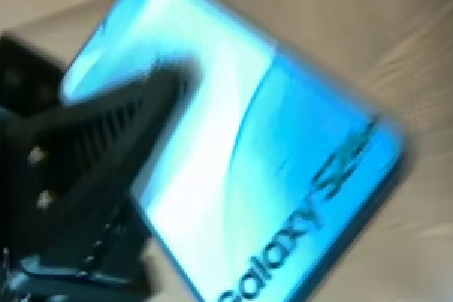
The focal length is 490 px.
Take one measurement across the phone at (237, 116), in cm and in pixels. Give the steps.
Physical size ≈ 7.3 cm
Endpoints: (154, 236), (285, 48)
Size in the image = √((285 − 154)² + (236 − 48)²) = 229 px
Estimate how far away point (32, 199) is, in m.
0.176
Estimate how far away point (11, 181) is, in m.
0.185
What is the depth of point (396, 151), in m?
0.120
